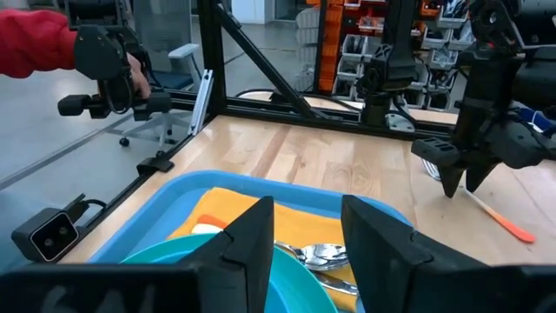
Do you know how far the fingertips are from the yellow napkin at <304, 229>?
About 267 mm.
